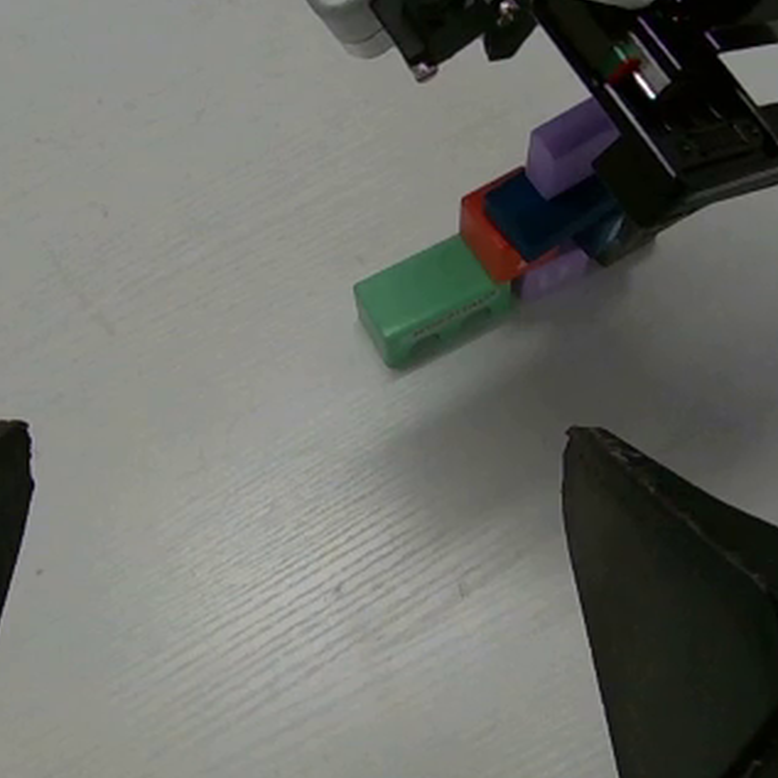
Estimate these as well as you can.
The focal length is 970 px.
Query: Suppose wrapping paper unrolled sideways across the frame reached the purple block near (565, 146) first and the green block near (423, 305) second. Which edge, left or right, did it start at?
Result: right
Query: Starting from the centre of the picture, which direction leads away from the dark blue block near (536, 224), left or right?
Result: left
Query: After trading the spots of the green block near (423, 305) and the purple block near (565, 146), which way would the purple block near (565, 146) have moved in the picture, left or right?
Result: left
Query: Printing this photo line by line beginning at the top, would the green block near (423, 305) start printing earlier than the purple block near (565, 146)?
Result: no
